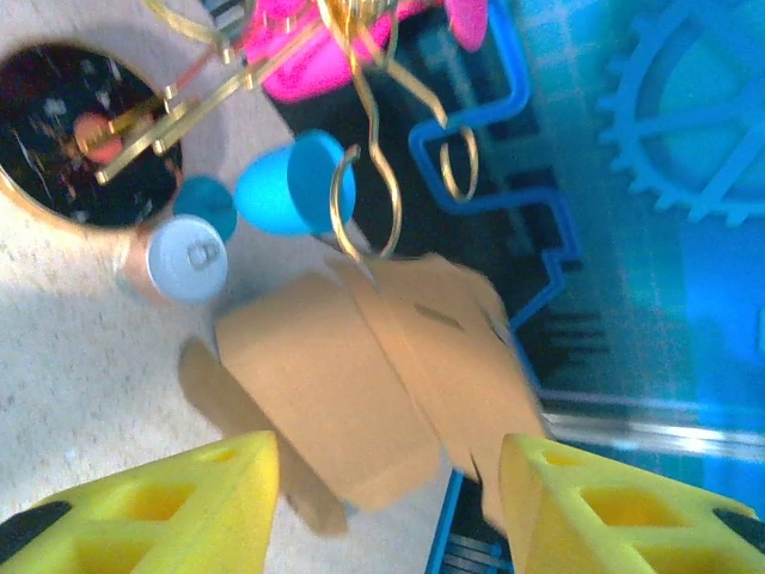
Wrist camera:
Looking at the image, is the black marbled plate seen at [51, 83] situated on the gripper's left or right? left
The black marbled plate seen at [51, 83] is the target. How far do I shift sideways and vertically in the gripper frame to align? 26.0 centimetres to the left, 5.1 centimetres up
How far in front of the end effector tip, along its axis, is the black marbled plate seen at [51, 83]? 31.2 centimetres
